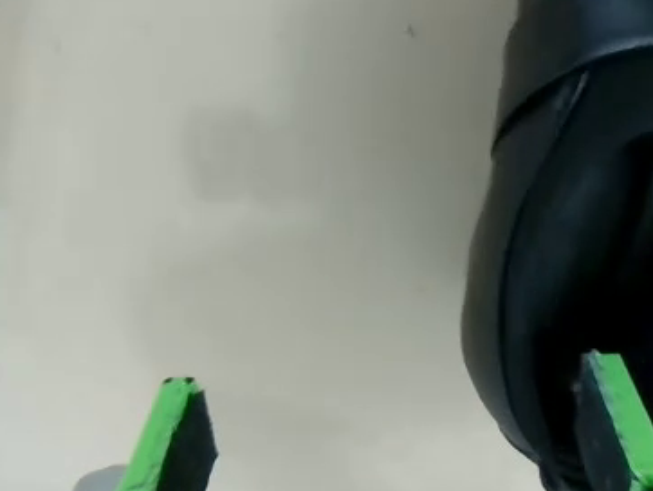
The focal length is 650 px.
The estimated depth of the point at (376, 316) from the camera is 25.6 cm.
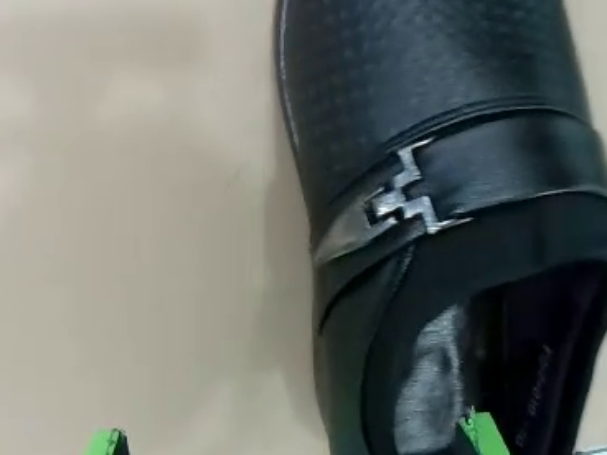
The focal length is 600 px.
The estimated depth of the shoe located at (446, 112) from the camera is 15.0 cm.
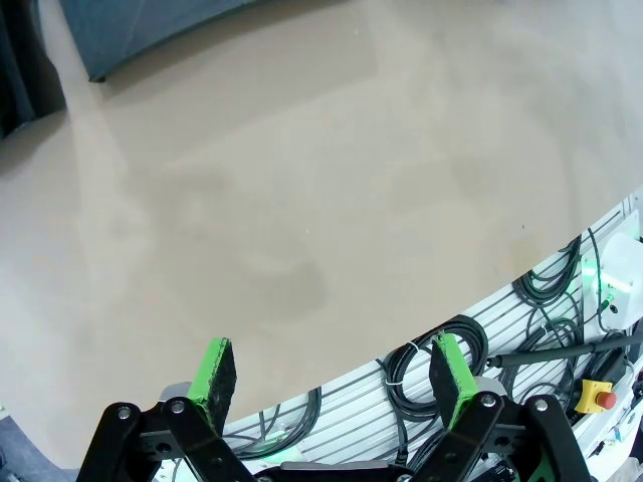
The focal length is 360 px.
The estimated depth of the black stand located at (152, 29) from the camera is 17.9 cm.
